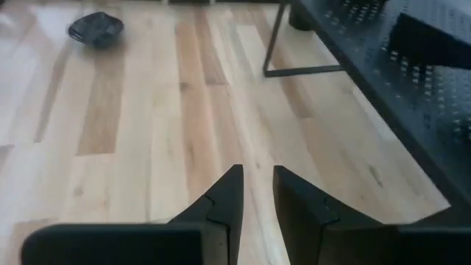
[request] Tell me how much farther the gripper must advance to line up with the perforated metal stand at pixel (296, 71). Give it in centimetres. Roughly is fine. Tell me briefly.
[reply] 37 cm from the fingertips.
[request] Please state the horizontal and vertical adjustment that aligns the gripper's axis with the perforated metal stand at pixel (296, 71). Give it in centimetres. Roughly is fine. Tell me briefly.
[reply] 10 cm to the right and 1 cm up, roughly.
